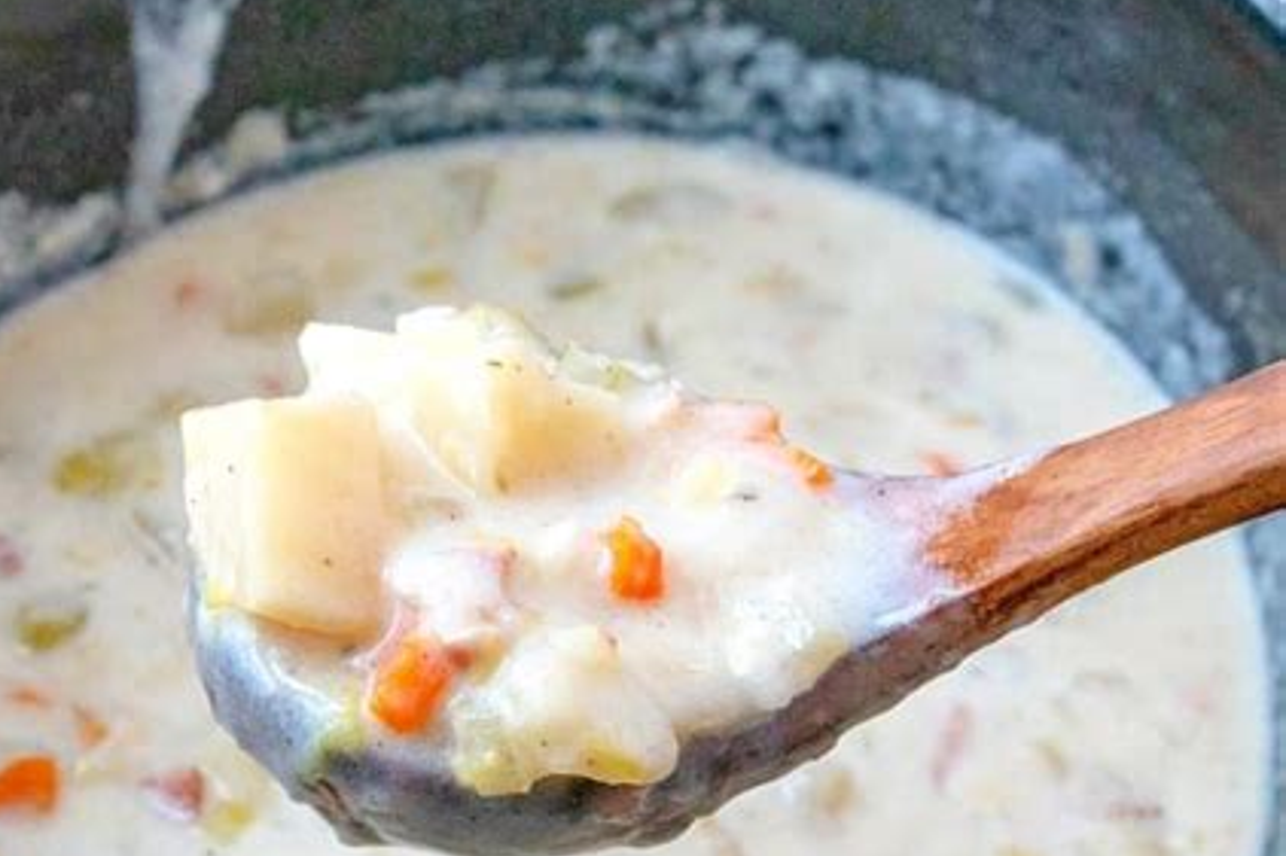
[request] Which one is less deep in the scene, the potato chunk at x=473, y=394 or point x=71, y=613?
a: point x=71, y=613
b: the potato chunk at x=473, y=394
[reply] b
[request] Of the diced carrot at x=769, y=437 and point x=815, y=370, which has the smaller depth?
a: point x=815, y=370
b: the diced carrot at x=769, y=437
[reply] b
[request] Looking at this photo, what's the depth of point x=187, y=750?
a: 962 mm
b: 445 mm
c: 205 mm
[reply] b
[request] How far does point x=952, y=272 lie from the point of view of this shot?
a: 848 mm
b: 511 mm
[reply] b
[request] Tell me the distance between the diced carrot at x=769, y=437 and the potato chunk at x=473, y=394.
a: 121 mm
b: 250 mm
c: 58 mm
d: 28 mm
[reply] d
